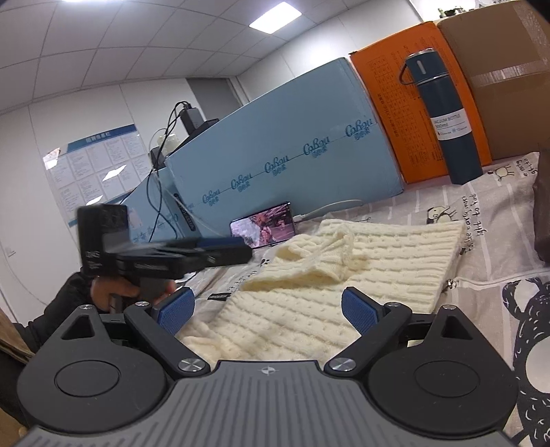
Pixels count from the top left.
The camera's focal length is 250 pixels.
What depth would a depth sensor at the camera report for the surface at x=347, y=149? Report lengths in cm. Tell me briefly. Answer: 43.0 cm or so.
Is a lit phone visible? Yes or no? Answer: yes
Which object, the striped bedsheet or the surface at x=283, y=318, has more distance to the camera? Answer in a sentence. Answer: I can't spot any striped bedsheet.
